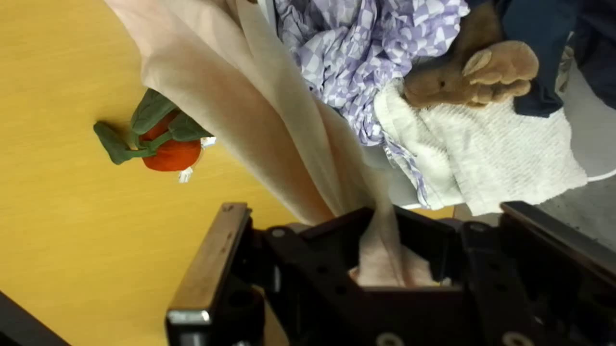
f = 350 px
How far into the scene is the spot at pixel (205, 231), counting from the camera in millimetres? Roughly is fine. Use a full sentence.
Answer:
The camera sees the spot at pixel (205, 231) at a depth of 642 mm.
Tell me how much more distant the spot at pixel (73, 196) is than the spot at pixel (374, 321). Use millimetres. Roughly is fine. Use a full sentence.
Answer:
The distance from the camera to the spot at pixel (73, 196) exceeds that to the spot at pixel (374, 321) by 486 mm.
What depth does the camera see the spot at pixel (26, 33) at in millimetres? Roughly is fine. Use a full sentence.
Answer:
The spot at pixel (26, 33) lies at roughly 400 mm from the camera.
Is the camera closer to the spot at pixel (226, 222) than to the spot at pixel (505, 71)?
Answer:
yes
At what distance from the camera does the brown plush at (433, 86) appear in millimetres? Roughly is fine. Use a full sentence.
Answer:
In camera coordinates, the brown plush at (433, 86) has a depth of 370 mm.
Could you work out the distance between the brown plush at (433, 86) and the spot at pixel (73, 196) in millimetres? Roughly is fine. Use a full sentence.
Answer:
The distance of the brown plush at (433, 86) from the spot at pixel (73, 196) is about 552 mm.
